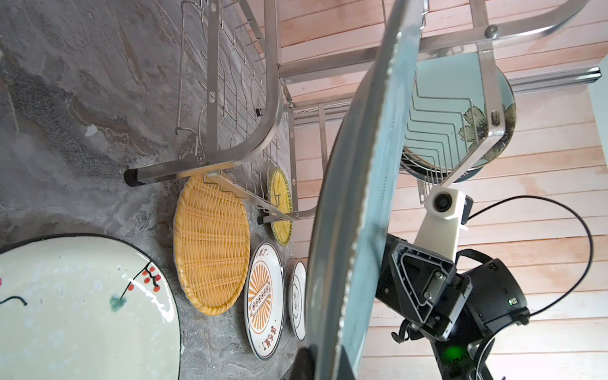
At what distance from the camera does the spot at pixel (145, 60) appear?
30.4 cm

What's the distance from my viewpoint to the spot at pixel (244, 127)?
53.4 cm

What is the distance between the camera and the spot at pixel (19, 41)?
19.6 cm

